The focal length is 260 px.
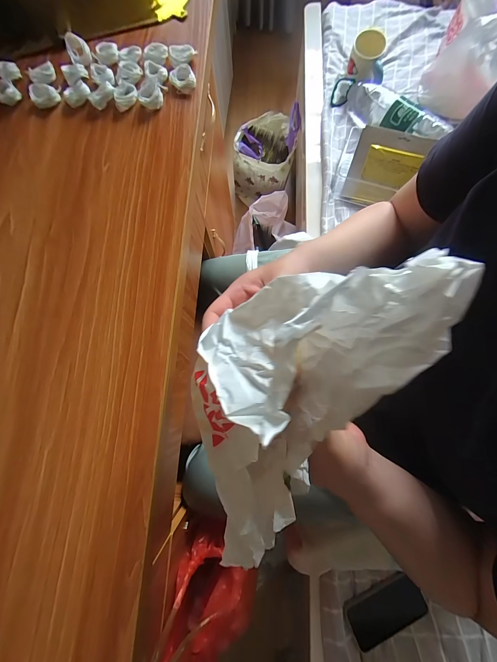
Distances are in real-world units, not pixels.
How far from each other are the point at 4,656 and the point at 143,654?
156mm

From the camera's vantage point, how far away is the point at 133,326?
0.822 ft

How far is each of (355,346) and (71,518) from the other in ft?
0.88

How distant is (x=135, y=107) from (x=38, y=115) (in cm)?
11.8

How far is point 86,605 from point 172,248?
31.8 cm

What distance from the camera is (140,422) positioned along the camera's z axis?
0.23 m

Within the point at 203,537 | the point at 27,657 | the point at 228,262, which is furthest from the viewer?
the point at 228,262

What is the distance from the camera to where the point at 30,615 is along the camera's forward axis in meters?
0.20

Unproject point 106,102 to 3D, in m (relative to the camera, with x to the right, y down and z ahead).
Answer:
(-0.169, -0.273, 0.306)

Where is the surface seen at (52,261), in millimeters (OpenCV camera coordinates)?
(-206, -73, 270)

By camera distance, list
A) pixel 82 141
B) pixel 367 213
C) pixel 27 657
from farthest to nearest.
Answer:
pixel 367 213 > pixel 82 141 > pixel 27 657

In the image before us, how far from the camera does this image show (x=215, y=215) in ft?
2.75

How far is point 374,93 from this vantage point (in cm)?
65.9

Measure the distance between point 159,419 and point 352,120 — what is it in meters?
0.89

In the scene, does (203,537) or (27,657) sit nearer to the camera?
(27,657)

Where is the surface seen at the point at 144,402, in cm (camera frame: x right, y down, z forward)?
(-9.5, 6.6, 23.5)

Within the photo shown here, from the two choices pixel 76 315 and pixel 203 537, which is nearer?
pixel 76 315

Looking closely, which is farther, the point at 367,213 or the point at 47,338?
the point at 367,213

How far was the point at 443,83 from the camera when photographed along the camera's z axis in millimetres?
665

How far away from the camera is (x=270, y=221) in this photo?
906 mm

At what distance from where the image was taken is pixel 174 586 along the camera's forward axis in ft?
1.24

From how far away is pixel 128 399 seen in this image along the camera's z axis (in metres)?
0.24

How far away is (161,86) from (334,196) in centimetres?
47.6
